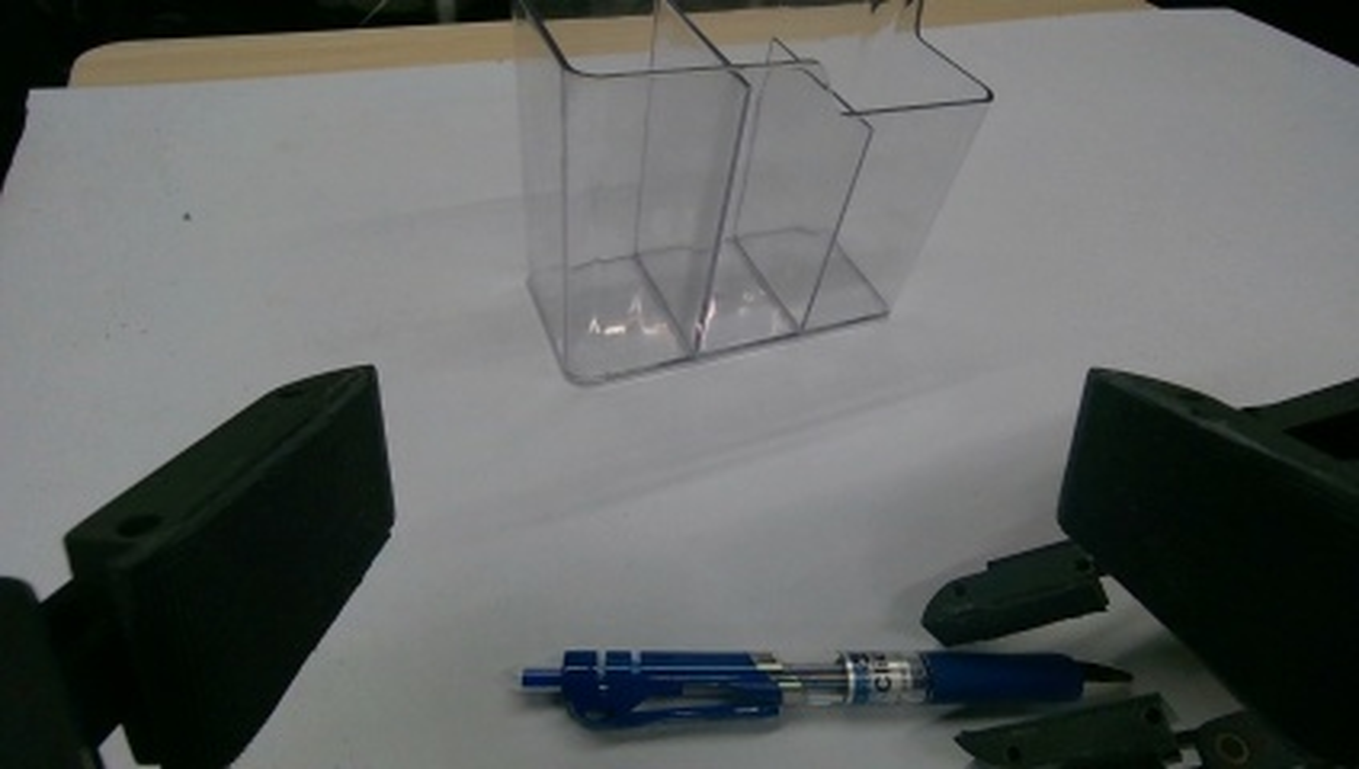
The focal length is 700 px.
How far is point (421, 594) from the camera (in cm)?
17.2
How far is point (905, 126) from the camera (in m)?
0.193
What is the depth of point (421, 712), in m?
0.155
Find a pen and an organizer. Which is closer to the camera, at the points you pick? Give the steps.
Pen: at (626, 690), depth ≈ 15.4 cm
Organizer: at (742, 155), depth ≈ 17.7 cm
Depths: 15.4 < 17.7
Answer: pen
